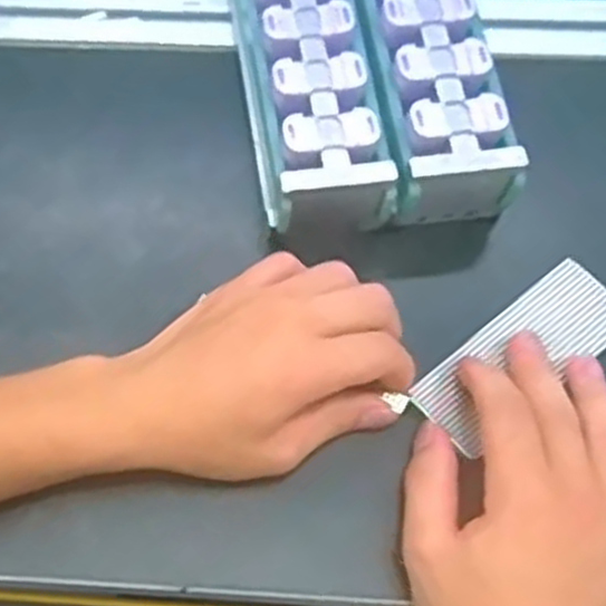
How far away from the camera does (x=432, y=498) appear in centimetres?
37.4

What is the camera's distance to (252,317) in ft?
1.211

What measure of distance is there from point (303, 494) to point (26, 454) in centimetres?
12.9

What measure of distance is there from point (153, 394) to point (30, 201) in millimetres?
152

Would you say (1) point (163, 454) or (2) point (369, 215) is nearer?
(1) point (163, 454)

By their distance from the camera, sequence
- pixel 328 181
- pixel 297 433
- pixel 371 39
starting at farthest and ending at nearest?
pixel 371 39, pixel 328 181, pixel 297 433

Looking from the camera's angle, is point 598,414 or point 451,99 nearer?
point 598,414

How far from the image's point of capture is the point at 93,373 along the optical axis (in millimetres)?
363

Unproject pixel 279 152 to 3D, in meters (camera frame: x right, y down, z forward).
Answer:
(-0.013, -0.071, 0.428)

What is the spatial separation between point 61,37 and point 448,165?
9.12 inches

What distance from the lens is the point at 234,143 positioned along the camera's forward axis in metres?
0.464

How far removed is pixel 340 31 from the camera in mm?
452

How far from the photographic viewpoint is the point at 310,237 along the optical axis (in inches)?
17.63

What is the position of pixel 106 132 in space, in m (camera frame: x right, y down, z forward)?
(-0.105, -0.091, 0.467)

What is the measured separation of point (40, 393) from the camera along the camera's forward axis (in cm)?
34.7

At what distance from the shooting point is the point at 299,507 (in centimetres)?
39.8

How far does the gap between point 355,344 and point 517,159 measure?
0.417 ft

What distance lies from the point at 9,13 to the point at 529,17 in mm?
292

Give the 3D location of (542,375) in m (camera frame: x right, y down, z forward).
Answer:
(0.102, 0.032, 0.404)

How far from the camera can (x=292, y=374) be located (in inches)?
13.91

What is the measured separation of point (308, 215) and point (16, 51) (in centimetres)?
19.9

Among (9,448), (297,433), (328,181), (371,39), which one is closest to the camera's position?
(9,448)

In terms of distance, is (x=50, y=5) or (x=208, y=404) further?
(x=50, y=5)
